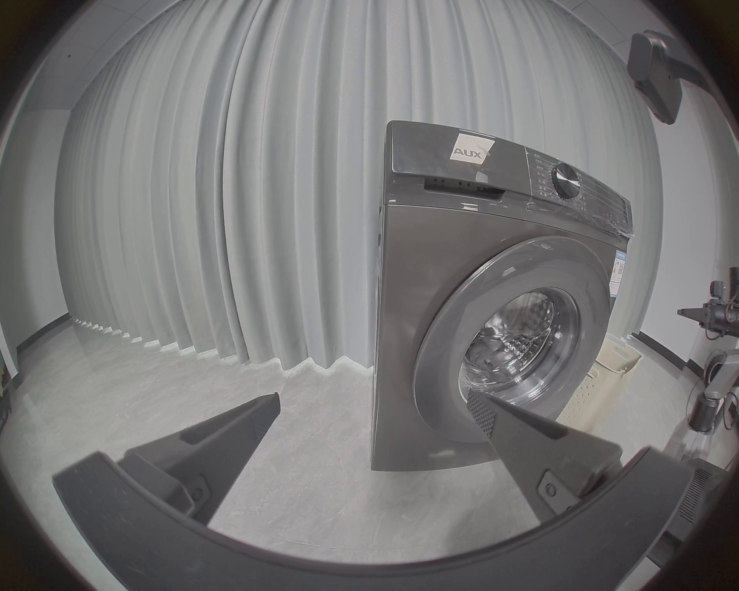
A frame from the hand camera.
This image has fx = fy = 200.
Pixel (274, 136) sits 0.62 m from the camera.
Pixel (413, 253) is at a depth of 0.28 m.
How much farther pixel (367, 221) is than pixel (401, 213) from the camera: 0.48 m.
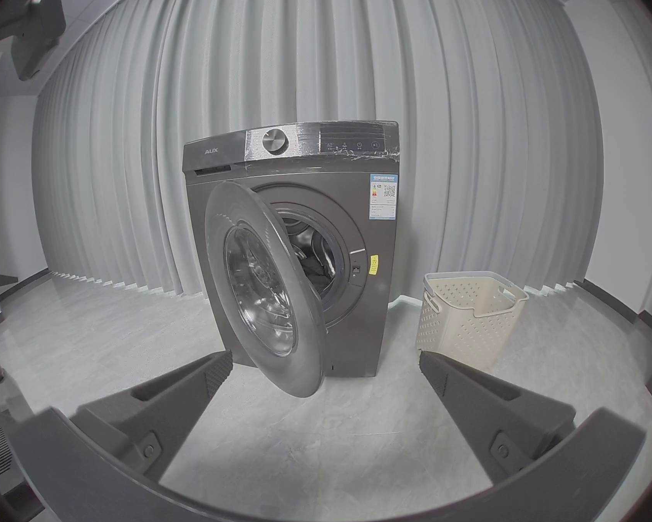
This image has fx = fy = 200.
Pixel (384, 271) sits 0.53 m from the camera.
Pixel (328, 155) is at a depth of 0.43 m.
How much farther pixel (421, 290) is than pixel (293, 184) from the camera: 0.69 m.
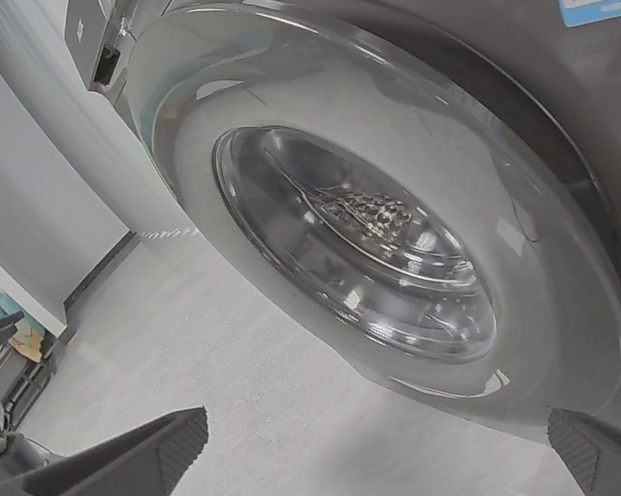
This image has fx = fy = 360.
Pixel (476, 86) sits 0.14 m from the camera.
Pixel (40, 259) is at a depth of 3.11 m.
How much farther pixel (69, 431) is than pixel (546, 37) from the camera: 1.48 m.
